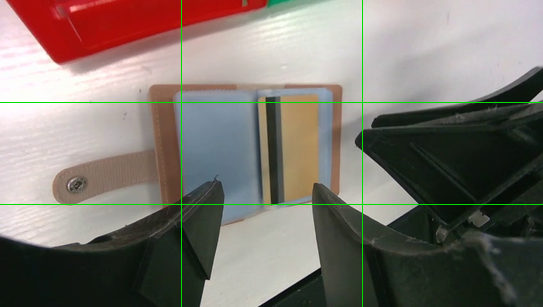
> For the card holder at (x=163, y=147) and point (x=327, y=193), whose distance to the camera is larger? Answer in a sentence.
I think the card holder at (x=163, y=147).
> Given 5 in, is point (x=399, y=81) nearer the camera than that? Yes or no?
no
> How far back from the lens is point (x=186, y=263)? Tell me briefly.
Roughly 3.6 in.
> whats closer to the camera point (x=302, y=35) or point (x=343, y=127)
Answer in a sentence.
I'd say point (x=302, y=35).
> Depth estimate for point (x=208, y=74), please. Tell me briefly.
Roughly 7.6 in from the viewpoint.
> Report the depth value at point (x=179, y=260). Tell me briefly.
About 3.4 in.
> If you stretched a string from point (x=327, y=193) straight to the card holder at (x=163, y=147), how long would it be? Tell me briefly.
Around 4.7 in.
